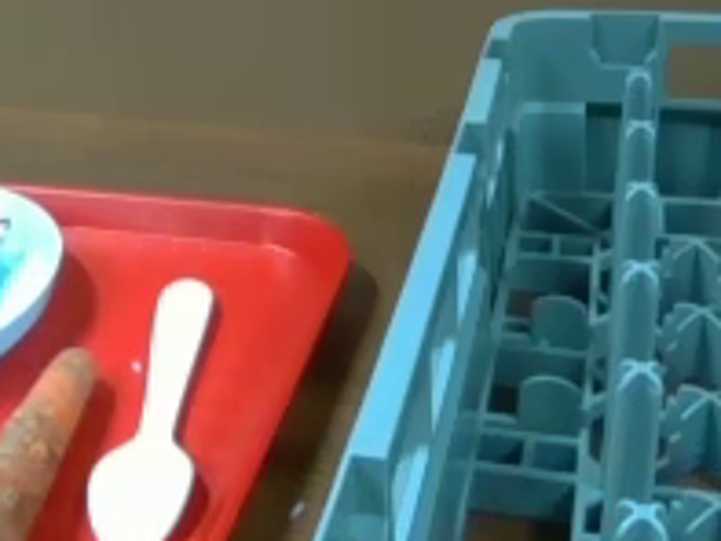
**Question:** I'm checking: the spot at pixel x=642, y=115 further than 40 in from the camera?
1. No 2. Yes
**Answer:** 1.

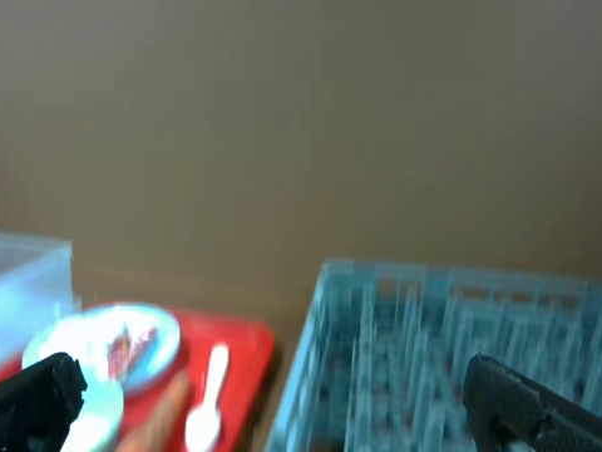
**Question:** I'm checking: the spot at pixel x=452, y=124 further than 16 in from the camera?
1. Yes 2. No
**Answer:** 1.

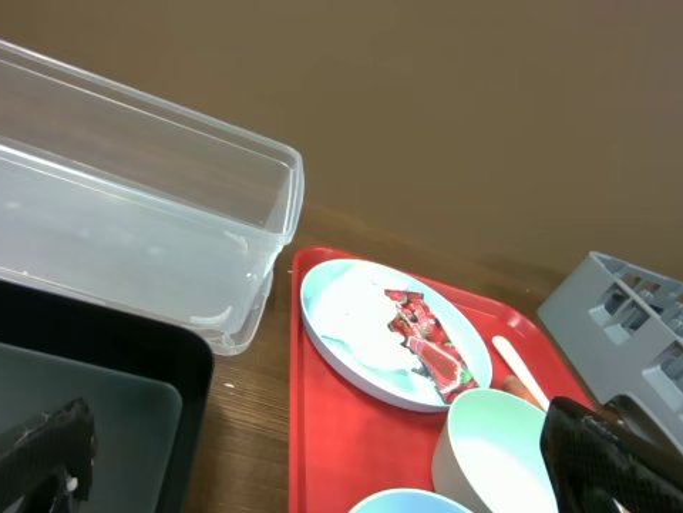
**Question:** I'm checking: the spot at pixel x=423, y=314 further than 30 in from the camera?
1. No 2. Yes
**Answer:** 1.

